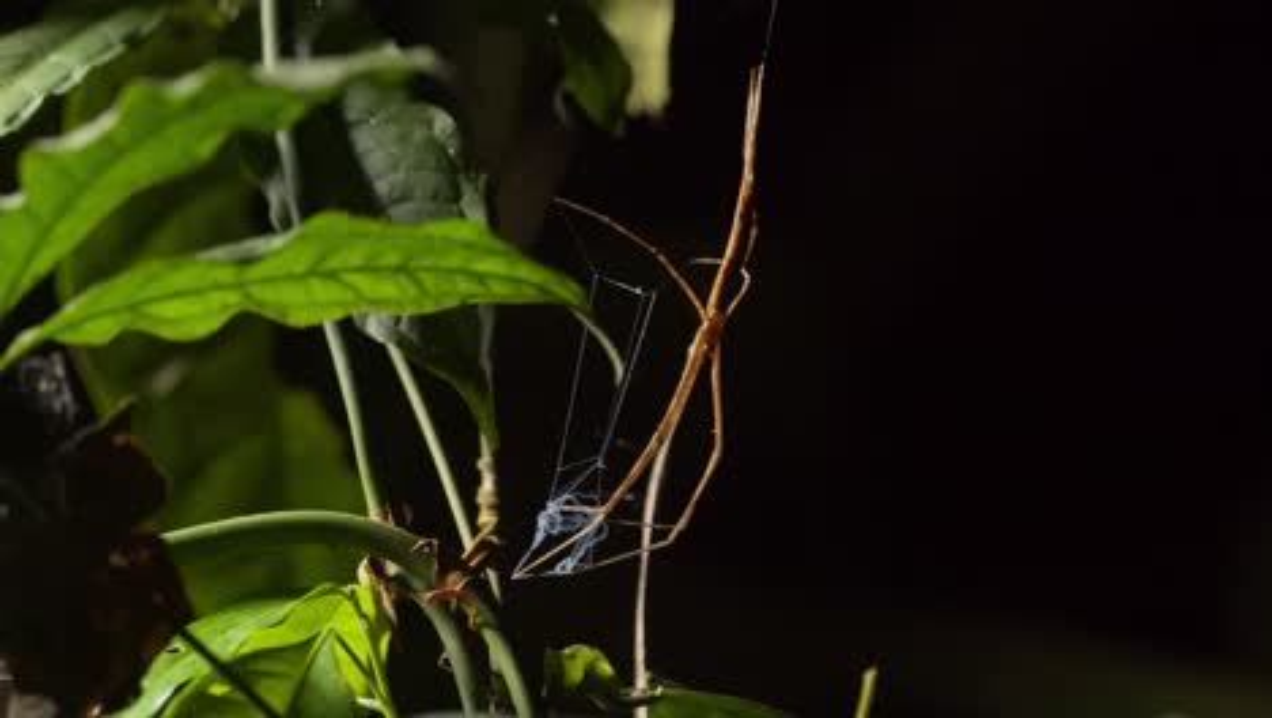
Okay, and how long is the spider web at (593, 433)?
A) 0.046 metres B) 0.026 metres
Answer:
A)
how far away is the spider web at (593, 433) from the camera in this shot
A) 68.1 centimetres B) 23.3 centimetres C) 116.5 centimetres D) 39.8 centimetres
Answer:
D)
